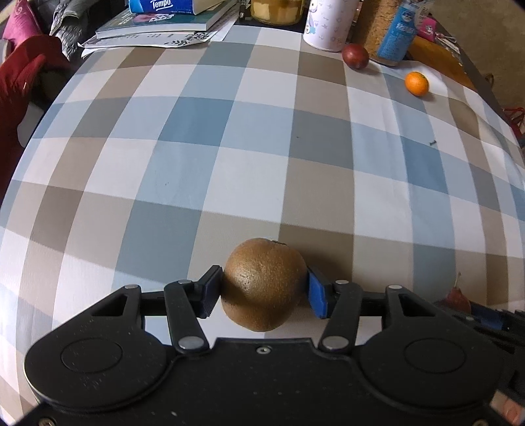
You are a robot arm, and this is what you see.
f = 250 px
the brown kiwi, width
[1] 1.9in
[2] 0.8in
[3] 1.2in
1
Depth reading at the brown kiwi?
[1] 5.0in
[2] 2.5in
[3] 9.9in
1
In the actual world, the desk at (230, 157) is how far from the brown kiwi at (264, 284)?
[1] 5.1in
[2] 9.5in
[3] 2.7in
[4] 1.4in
1
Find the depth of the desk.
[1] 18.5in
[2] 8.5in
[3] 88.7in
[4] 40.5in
2
